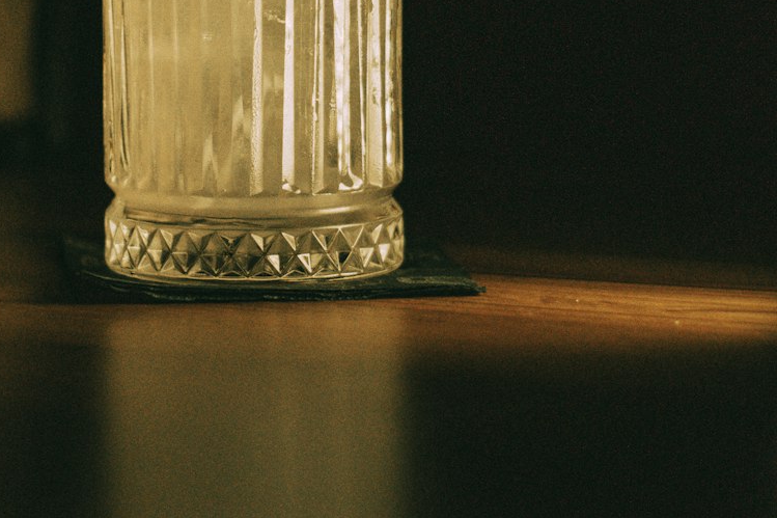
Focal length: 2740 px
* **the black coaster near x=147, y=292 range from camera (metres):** 0.687
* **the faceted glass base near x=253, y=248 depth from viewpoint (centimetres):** 69.2
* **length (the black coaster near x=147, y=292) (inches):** 4.1
